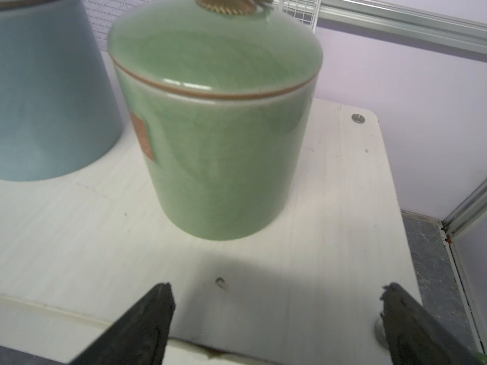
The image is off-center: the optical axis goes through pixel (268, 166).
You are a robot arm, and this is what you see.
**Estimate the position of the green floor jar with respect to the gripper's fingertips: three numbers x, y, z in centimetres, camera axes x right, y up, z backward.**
(-1.8, 7.9, 2.0)

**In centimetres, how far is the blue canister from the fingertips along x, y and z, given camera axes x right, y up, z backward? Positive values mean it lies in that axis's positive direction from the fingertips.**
(-11.8, 7.6, -1.7)

